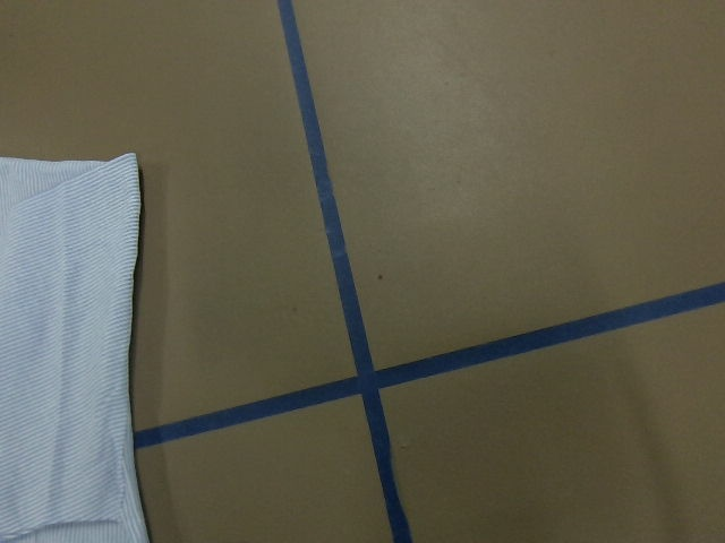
> The surface at (82, 225) and the surface at (538, 451): which is further from the camera?
The surface at (82, 225)
> The surface at (28, 113) and the surface at (574, 113): which is further from the camera?
The surface at (28, 113)
> The surface at (147, 270) and the surface at (560, 302): which is further from the camera?
The surface at (147, 270)
> What depth would a depth sensor at the camera report for the surface at (19, 507)?
Approximately 304mm
> Report the point-to-point distance between the surface at (538, 451) and the surface at (574, 113).
Approximately 196mm
